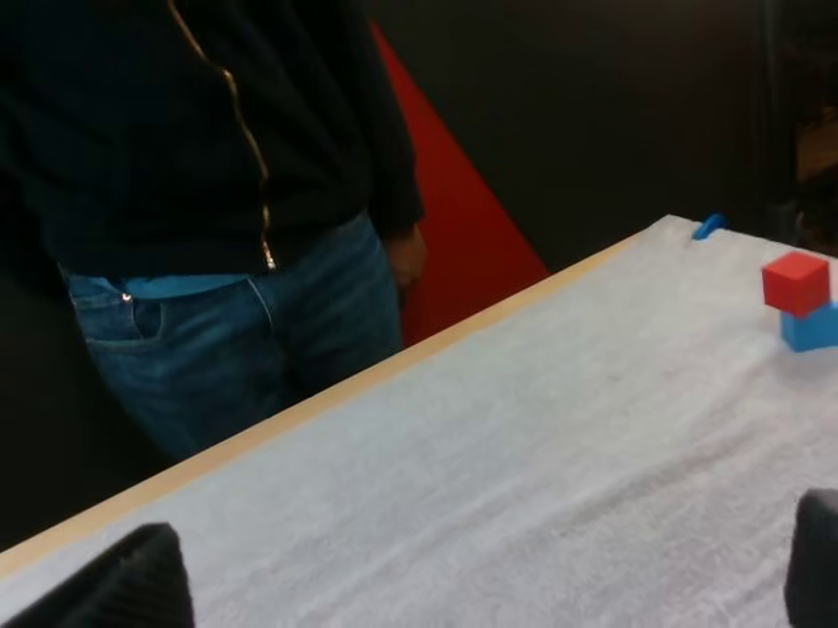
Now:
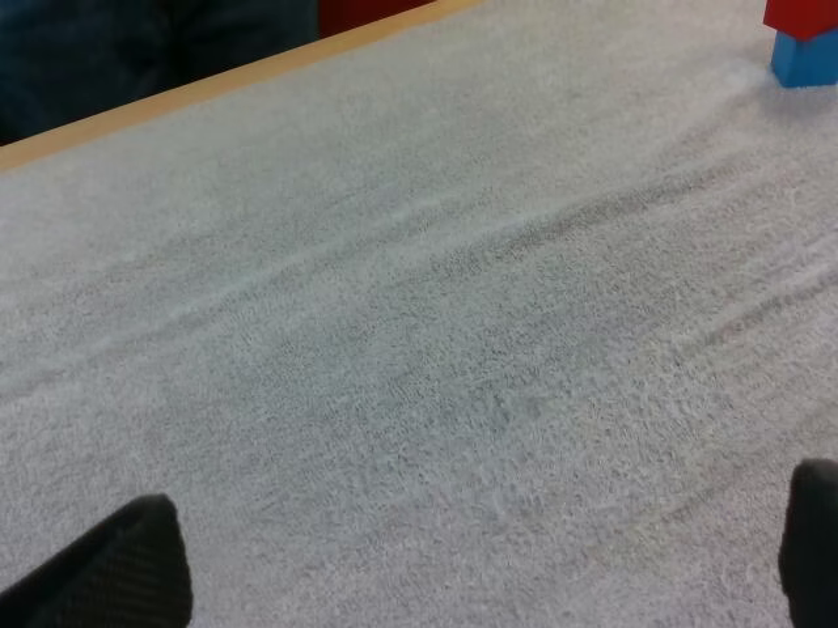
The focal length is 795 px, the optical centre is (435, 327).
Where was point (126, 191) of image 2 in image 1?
[259, 503]
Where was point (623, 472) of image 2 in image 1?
out of view
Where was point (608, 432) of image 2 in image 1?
out of view
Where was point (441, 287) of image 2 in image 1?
[517, 567]
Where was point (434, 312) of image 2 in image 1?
[512, 591]
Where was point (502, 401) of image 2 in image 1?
out of view
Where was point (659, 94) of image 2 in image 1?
[686, 370]
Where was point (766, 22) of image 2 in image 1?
[767, 303]
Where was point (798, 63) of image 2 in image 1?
[800, 333]
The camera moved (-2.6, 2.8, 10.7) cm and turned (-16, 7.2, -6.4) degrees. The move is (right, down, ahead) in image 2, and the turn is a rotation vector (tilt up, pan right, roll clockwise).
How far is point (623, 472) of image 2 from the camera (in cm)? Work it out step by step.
In image 1: out of view, so can't triangulate
Depth ≈ 33.3 cm
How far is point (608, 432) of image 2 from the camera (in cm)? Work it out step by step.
In image 1: out of view, so can't triangulate
Depth ≈ 34.7 cm
